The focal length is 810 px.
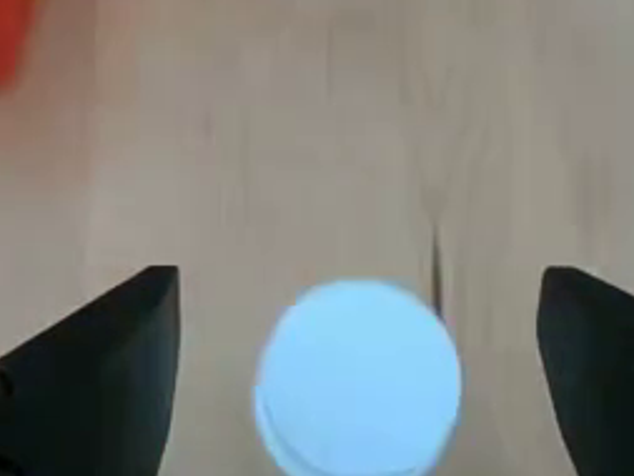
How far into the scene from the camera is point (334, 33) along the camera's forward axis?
0.265 meters

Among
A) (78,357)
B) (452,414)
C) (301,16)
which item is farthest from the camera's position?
(301,16)

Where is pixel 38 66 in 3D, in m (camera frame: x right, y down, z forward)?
(-0.091, -0.056, 0.255)

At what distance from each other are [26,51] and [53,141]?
3.6 cm

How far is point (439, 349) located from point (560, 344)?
60 mm

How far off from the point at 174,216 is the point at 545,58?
13.1cm

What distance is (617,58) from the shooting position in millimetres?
268

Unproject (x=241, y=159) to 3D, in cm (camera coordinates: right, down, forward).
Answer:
(-2.3, -2.4, 24.7)

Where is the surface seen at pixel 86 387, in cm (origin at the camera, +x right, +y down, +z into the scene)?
(-2.1, 1.3, 7.2)

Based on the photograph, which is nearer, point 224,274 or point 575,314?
point 575,314

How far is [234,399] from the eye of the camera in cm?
22.1

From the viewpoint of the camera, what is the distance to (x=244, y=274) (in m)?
0.235

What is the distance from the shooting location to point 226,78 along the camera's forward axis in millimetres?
257

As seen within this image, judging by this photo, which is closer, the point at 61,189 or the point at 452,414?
the point at 452,414

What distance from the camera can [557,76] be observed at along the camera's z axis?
0.866 feet

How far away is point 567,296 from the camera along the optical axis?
0.324ft

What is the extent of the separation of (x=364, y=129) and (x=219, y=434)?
0.332 feet

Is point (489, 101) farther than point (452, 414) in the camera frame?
Yes

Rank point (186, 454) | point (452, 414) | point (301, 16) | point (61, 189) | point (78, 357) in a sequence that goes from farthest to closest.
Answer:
1. point (301, 16)
2. point (61, 189)
3. point (186, 454)
4. point (452, 414)
5. point (78, 357)

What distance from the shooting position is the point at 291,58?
26.1cm

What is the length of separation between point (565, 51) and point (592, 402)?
0.650 feet

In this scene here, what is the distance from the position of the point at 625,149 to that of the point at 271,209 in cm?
11.1

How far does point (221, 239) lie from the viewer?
0.781 feet
